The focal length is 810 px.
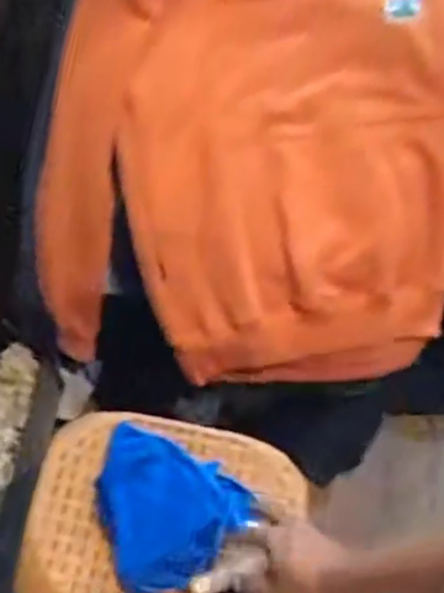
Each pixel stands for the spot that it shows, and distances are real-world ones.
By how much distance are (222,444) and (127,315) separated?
35.0 cm

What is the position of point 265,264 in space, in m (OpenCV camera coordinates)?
(0.061, -0.042, 1.173)

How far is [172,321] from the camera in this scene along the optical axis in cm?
121.2

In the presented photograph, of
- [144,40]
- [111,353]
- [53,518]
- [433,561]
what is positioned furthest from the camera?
[111,353]

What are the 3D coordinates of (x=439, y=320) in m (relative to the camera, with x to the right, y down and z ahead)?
(0.301, 0.037, 1.159)

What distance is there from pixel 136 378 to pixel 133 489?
0.465m

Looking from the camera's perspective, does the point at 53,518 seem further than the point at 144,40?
No

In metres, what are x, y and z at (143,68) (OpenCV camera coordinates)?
(-0.102, -0.287, 1.072)

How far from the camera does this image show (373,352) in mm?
1105

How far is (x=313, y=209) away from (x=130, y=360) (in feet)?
1.330

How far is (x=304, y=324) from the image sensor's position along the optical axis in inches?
41.60

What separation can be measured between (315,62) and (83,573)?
724 millimetres

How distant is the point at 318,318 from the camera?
105.9 centimetres

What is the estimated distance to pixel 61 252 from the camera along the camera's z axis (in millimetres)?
1197

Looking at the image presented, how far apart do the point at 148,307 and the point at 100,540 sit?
417 mm

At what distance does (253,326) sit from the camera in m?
1.050

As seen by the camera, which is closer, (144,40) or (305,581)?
(305,581)

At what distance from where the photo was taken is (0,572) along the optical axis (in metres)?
1.268

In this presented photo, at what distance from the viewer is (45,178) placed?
1195 mm

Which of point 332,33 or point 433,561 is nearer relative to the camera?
point 433,561

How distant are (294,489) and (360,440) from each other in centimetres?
56.5

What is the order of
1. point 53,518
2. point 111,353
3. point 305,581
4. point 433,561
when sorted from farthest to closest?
point 111,353 → point 53,518 → point 305,581 → point 433,561

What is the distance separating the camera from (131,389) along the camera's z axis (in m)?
1.354
